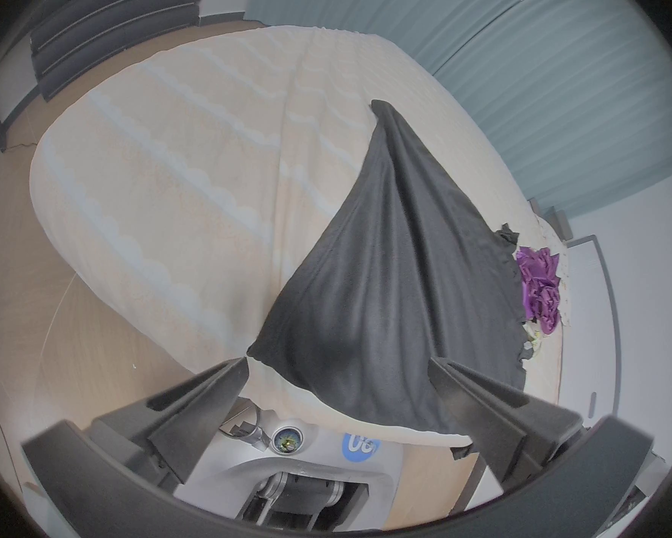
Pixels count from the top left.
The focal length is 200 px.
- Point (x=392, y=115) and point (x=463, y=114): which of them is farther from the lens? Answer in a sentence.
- Point (x=463, y=114) is further away.
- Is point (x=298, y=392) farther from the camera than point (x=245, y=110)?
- no
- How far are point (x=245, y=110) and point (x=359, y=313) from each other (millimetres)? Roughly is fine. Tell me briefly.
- Somewhere around 243 millimetres.
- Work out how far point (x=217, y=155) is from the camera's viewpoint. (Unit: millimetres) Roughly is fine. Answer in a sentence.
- Point (x=217, y=155) sits about 144 millimetres away.
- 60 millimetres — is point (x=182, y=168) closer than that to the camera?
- no
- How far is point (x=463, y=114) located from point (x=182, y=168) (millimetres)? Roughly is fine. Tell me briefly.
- About 1178 millimetres apart.
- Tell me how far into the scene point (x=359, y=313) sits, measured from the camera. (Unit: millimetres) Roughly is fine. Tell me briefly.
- 162 millimetres from the camera.
